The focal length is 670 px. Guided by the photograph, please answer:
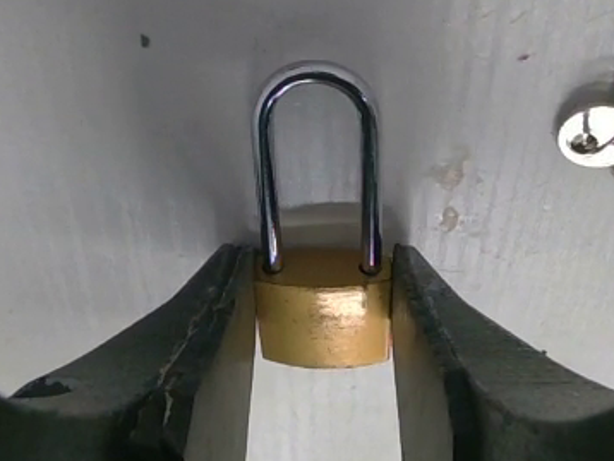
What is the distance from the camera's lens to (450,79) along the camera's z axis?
12.1 cm

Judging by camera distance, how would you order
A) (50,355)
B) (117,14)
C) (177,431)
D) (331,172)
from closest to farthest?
(177,431) → (117,14) → (331,172) → (50,355)

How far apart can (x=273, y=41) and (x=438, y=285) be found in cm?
5.1

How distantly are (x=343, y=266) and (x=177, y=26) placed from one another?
0.061m

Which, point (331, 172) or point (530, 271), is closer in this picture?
point (331, 172)

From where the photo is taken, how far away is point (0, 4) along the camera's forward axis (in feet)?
0.367

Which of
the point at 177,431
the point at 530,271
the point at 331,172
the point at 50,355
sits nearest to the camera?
the point at 177,431

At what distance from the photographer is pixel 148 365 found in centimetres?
8.2

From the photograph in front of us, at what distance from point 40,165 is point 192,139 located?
0.032 meters

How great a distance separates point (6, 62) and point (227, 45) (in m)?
0.040

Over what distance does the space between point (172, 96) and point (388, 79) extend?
0.040 metres

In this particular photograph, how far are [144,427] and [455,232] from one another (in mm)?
99

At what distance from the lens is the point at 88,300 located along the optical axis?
0.534 feet

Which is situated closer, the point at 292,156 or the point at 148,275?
the point at 292,156

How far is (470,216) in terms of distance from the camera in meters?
0.144

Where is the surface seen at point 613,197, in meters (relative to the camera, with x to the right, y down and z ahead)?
(0.065, -0.007, 0.141)

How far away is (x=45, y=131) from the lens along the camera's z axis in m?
0.130

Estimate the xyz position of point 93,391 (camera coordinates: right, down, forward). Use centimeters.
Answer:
(-2.2, 1.6, 7.0)

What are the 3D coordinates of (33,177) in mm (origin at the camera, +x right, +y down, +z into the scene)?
(-56, -11, 137)

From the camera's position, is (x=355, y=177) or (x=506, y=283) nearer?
(x=355, y=177)

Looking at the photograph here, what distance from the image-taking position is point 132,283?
15.9cm

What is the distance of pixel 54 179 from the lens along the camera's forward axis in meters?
0.138

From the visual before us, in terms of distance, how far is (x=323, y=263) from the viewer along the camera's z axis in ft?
0.480
